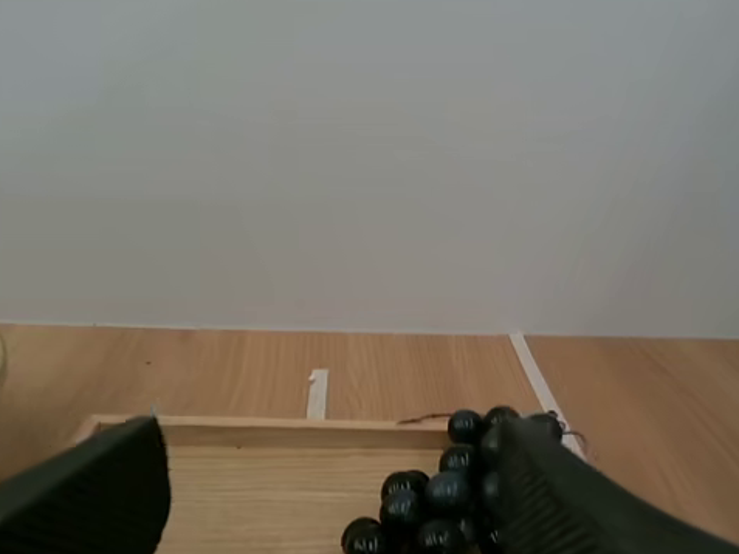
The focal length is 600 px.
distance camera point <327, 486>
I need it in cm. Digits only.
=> 33.2
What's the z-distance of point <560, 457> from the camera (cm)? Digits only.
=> 9.4
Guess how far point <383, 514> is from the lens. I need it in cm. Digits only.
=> 26.6
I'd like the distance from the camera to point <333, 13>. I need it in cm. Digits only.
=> 40.5
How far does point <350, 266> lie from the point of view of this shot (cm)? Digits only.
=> 48.7
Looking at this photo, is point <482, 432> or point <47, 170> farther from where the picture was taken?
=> point <47, 170>
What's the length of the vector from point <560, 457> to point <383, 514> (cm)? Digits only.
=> 19.0
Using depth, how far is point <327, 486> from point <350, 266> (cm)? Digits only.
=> 19.9
